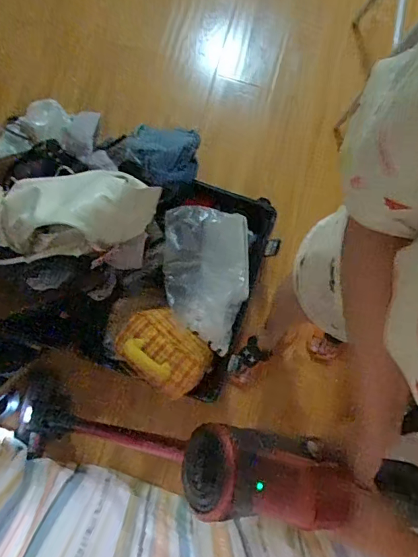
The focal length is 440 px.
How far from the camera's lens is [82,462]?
1.198 metres

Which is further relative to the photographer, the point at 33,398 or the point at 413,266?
the point at 33,398

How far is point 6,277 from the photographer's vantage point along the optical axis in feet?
3.694

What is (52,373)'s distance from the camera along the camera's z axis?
3.956 feet

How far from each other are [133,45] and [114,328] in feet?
3.216

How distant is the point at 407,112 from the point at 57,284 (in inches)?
40.07

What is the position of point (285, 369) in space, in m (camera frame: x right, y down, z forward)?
(0.221, 0.262, 1.270)

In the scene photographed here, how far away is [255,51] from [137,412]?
1.133 meters

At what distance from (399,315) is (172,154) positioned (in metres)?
0.990

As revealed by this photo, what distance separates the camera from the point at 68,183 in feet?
3.182

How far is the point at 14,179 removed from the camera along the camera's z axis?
1070 millimetres

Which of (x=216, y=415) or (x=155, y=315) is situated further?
(x=216, y=415)

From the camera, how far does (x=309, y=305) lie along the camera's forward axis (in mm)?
695

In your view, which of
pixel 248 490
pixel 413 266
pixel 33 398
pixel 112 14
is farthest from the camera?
pixel 112 14

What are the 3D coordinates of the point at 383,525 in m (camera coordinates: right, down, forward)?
(0.174, 0.245, 0.439)

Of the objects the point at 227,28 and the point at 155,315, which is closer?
the point at 155,315

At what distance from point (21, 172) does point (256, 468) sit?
0.903 m

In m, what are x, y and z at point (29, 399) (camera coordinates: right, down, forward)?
(-0.485, 0.328, 1.191)

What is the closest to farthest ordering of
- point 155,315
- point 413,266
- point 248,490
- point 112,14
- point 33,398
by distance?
point 413,266
point 248,490
point 155,315
point 33,398
point 112,14

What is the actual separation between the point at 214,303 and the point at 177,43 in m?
0.899

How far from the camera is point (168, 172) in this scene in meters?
1.155

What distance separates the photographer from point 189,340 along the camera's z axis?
1113 millimetres

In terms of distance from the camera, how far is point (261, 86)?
1376 millimetres
